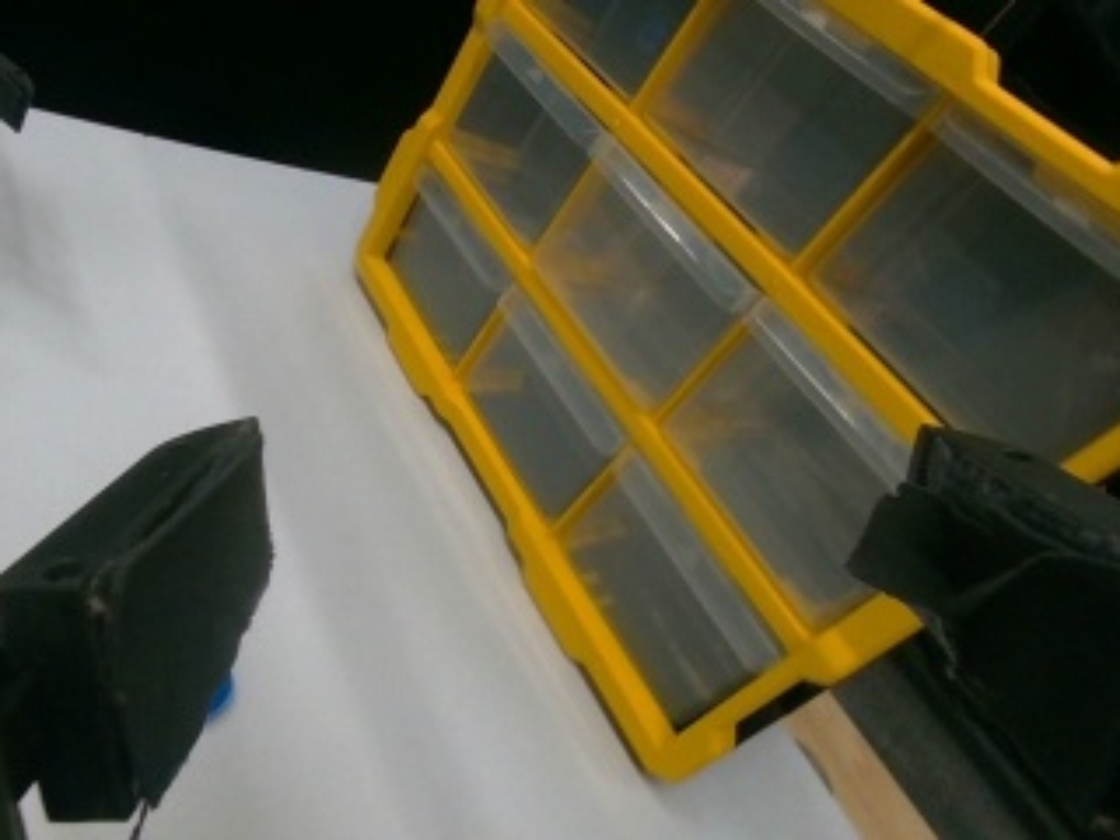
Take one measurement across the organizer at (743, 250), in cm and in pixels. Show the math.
Real size ≈ 31.1 cm
Opposite edges: (469, 464), (1024, 110)
Size in pixels = √((1024 - 469)² + (464 - 110)²) = 658 px
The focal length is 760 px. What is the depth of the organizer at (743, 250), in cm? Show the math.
Depth = focal length · real size / size in pixels = 760 · 31.1 / 658 = 35.9 cm
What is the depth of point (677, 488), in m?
0.357
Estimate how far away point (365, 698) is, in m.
0.328
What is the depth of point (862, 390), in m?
0.295
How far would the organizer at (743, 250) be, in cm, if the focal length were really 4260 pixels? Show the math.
Depth = focal length · real size / size in pixels = 4260 · 31.1 / 658 = 201.3 cm
